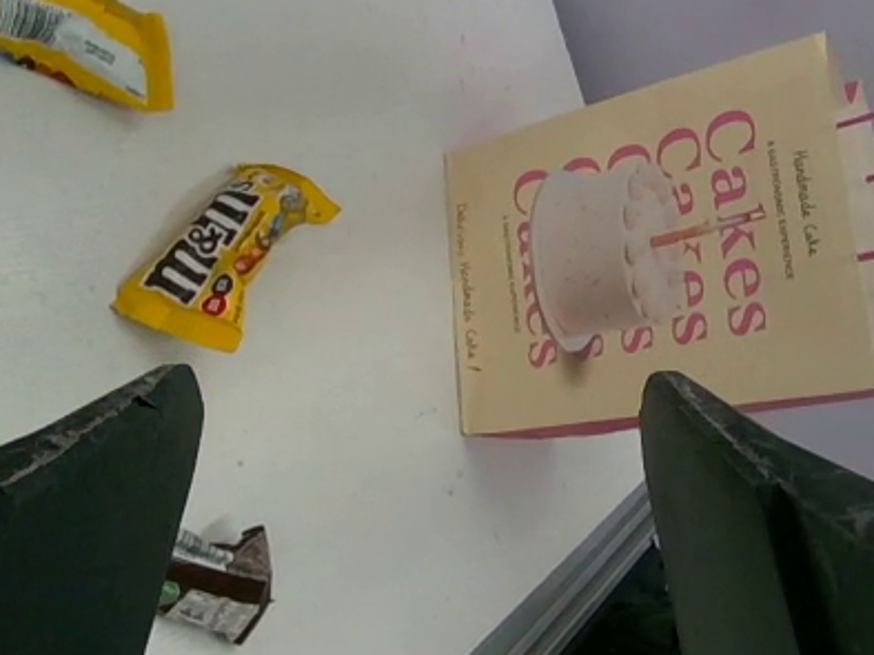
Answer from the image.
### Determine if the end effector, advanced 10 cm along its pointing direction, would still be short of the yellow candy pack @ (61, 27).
Yes.

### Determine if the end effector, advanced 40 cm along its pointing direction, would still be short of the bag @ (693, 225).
No.

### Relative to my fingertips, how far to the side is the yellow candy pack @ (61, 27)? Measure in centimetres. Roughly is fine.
18 cm to the left.

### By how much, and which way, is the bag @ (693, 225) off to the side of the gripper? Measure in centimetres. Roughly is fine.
15 cm to the right.

